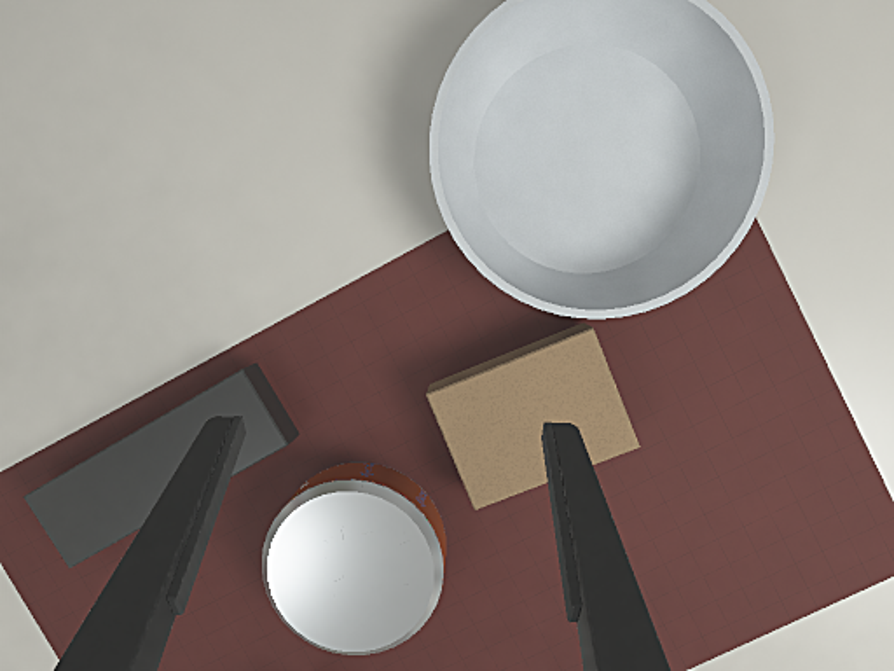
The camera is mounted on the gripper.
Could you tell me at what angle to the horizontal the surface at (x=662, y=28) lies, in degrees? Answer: Approximately 62°.
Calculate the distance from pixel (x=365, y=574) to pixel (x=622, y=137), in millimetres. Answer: Approximately 233 mm.
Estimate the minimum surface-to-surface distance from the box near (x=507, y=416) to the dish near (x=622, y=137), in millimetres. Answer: Approximately 6 mm.
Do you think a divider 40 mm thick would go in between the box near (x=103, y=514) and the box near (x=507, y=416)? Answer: Yes.
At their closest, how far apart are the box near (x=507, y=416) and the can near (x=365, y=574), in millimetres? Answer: Approximately 20 mm.
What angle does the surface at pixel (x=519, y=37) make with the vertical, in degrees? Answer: Approximately 29°.
